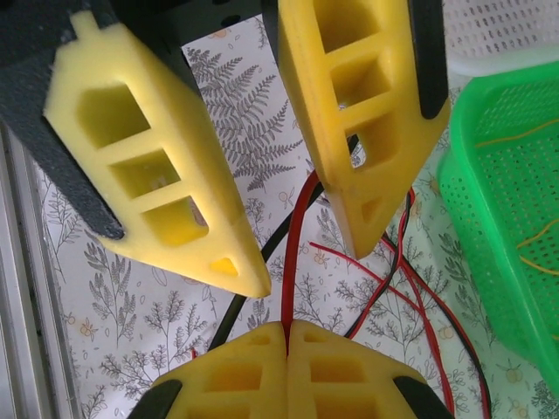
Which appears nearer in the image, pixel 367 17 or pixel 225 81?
pixel 367 17

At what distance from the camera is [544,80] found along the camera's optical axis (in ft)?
0.859

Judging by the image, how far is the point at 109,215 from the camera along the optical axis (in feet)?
0.220

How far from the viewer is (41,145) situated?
0.199 ft

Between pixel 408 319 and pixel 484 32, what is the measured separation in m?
0.311

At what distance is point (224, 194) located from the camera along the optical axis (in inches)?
2.94

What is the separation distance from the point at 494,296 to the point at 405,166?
0.259 meters

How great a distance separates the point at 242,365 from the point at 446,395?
291 millimetres

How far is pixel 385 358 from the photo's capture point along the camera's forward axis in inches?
2.76

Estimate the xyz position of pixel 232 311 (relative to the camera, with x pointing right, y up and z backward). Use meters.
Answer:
(-0.041, -0.085, -0.283)

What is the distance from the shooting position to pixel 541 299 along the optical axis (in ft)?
1.011

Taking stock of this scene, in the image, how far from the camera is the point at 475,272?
29.4cm

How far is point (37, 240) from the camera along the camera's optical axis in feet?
0.932

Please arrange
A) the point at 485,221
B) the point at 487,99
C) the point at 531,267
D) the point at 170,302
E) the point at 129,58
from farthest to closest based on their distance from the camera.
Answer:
the point at 531,267 > the point at 170,302 > the point at 487,99 > the point at 485,221 > the point at 129,58

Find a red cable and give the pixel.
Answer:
(290, 262)

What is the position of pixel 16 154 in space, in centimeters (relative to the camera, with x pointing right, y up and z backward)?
(-23.4, 4.9, -29.6)

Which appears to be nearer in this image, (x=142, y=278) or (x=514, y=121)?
(x=142, y=278)

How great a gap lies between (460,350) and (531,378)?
68 mm
